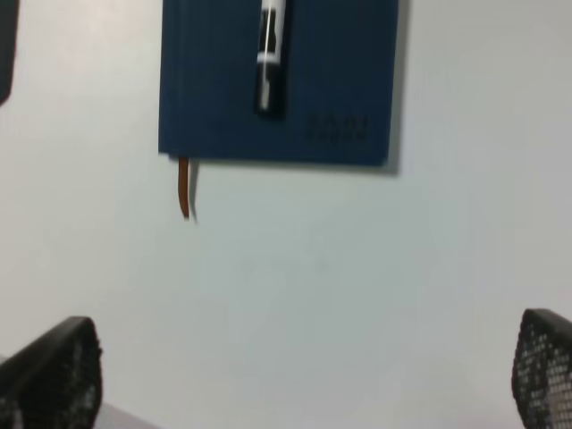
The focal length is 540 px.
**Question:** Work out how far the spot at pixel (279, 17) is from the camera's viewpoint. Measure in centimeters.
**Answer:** 34.8

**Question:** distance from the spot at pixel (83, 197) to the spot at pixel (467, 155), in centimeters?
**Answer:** 27.2

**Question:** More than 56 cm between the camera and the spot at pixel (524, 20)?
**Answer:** no

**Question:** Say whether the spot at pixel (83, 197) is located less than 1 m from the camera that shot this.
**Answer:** yes

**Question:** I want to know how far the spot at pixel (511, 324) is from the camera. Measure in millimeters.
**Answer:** 375

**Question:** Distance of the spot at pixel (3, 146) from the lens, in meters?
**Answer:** 0.398

